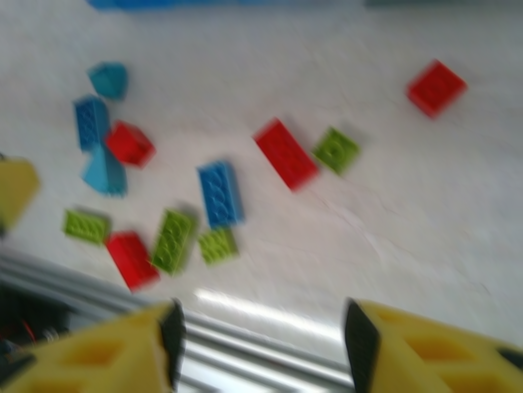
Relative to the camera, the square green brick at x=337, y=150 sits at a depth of 28.9cm.
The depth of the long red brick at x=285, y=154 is 30.5cm.
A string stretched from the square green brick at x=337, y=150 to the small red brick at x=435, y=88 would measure 9.3cm.
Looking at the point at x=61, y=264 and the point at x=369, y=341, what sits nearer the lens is the point at x=369, y=341.
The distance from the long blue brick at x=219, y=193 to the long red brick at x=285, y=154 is 8.0cm.
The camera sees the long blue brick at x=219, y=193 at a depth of 33.3cm.
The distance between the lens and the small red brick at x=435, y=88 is 26.2cm.
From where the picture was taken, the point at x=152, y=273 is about 35.9cm away.
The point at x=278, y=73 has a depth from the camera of 33.4cm.
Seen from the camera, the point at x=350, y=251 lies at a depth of 29.9cm.
